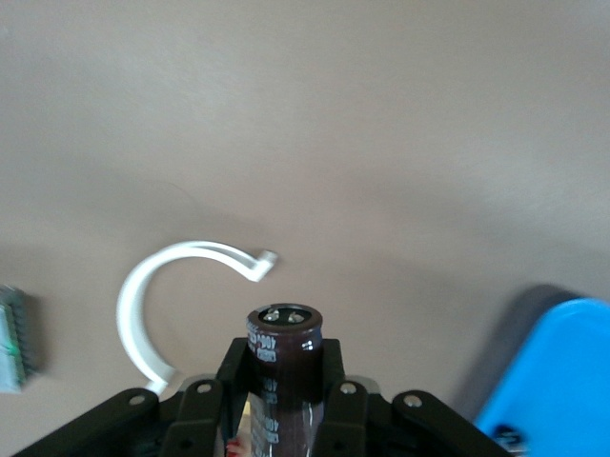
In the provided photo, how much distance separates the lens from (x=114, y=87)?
1.090ft

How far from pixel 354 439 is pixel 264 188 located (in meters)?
0.280

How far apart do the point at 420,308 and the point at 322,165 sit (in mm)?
172

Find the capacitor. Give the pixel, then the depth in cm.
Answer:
(283, 367), 13.3 cm

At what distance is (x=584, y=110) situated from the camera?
1.040 feet

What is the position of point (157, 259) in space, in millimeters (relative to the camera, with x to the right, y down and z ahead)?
(-140, 25, 343)

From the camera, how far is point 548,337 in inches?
13.09

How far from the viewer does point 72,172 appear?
13.88 inches

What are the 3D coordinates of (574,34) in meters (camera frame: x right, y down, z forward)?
(0.221, -0.164, 0.304)

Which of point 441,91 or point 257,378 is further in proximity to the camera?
point 441,91

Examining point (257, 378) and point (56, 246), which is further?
point (56, 246)

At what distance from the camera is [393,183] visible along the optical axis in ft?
1.115

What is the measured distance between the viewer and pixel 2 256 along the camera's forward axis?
37.6 centimetres

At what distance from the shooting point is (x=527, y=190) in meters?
0.335

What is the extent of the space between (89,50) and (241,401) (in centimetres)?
34.0

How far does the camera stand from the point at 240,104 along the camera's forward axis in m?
0.330

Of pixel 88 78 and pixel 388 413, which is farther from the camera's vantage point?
pixel 88 78

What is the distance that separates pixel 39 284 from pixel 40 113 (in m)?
0.173
